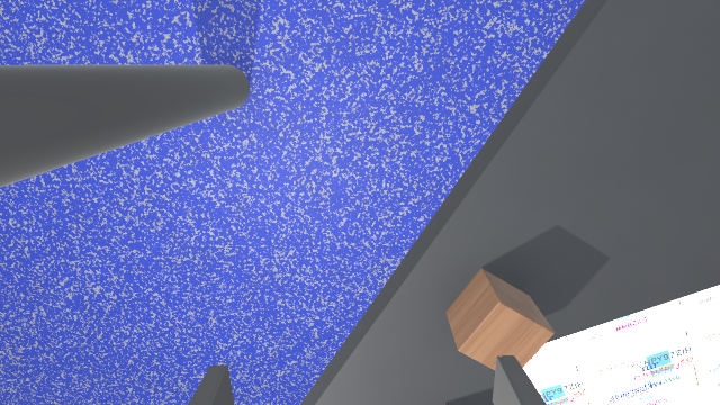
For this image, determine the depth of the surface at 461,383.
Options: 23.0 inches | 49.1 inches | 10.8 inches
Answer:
10.8 inches
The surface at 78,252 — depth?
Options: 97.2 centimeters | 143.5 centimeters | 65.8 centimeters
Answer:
97.2 centimeters
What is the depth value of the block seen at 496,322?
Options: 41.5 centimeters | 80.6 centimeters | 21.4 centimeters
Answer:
21.4 centimeters
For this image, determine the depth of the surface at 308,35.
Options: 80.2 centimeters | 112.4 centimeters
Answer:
80.2 centimeters
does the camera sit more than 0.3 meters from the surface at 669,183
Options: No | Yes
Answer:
No
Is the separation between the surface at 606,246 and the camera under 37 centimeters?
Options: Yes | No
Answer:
Yes
